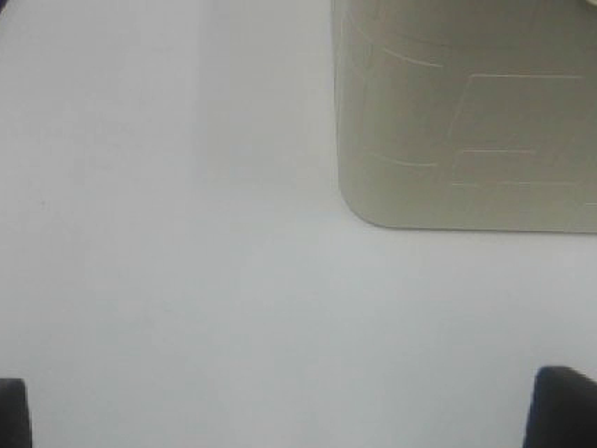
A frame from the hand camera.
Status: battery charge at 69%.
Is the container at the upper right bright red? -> No, it is a greyish beige.
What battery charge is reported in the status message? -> 69%.
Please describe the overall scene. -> A plain, pale surface fills most of the view. Part of a greyish-beige container with rounded corners and thin line markings is visible at the upper right. Dark tips, probably those of the gripper, appear at the lower left and lower right corners.
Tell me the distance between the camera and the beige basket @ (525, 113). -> Approximately 318 mm.
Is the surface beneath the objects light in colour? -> Yes, it is a pale white or grey.
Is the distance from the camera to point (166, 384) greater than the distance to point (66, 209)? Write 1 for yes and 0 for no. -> 0
